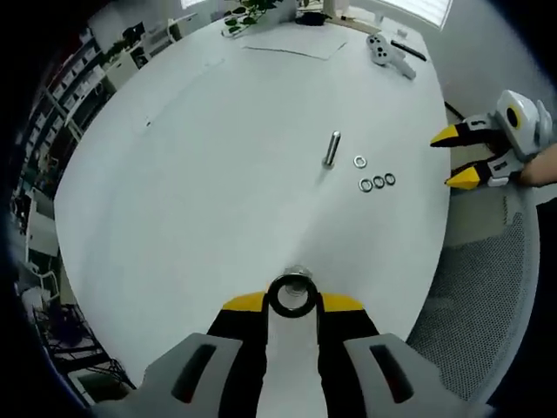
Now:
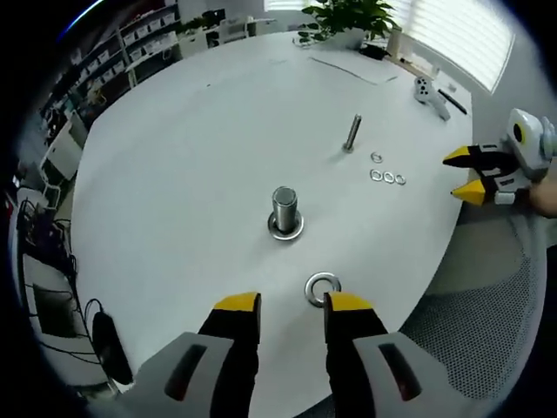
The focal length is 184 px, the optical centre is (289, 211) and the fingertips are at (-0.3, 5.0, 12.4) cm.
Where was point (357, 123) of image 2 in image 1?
[336, 140]
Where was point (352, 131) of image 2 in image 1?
[331, 148]
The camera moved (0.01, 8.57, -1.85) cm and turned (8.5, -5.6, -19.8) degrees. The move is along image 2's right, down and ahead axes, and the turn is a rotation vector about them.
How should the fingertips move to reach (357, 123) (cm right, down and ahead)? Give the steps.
Match in image 1: (336, 140)
Lens distortion: too large to triangulate
Depth by eye ≈ 20.0 cm
Right of the camera ≈ 8.5 cm
Down from the camera ≈ -11.0 cm
From the fingertips = (right, down, depth) - fingertips = (8.5, -11.0, 20.0) - (-0.3, 5.0, 12.4) = (8.8, -16.0, 7.6) cm
Is that point where the fingertips would close? no
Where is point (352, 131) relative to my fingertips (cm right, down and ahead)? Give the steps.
Match in image 1: (331, 148)
Lens distortion: too large to triangulate
Depth by eye ≈ 21.6 cm
Right of the camera ≈ 8.2 cm
Down from the camera ≈ -10.4 cm
From the fingertips = (right, down, depth) - fingertips = (8.2, -10.4, 21.6) - (-0.3, 5.0, 12.4) = (8.5, -15.4, 9.2) cm
Is that point where the fingertips would close? no
